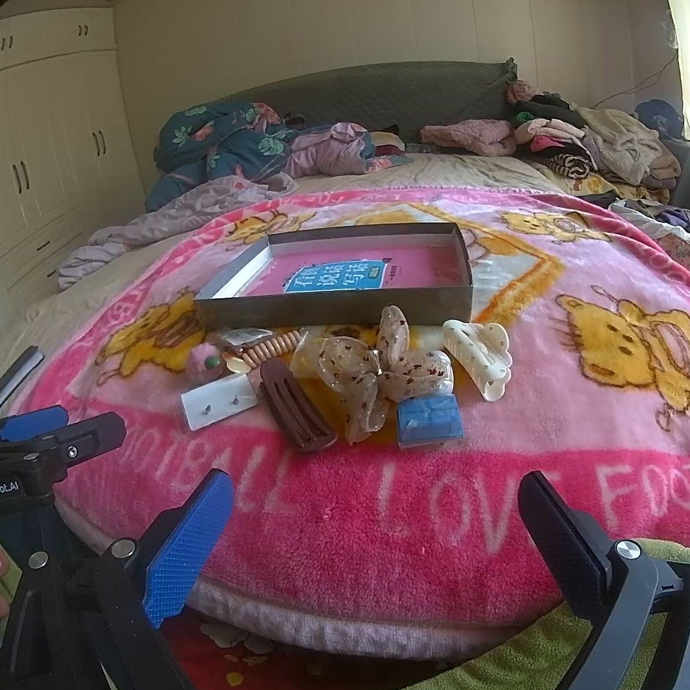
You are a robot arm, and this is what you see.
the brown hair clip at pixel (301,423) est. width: 32 mm
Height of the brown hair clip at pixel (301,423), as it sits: 18 mm
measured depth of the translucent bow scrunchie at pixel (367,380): 249 mm
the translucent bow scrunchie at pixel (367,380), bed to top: 42 mm
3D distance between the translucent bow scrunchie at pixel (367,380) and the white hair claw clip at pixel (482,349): 96 mm
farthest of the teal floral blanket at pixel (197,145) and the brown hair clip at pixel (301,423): the teal floral blanket
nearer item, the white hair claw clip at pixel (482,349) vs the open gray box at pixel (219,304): the white hair claw clip
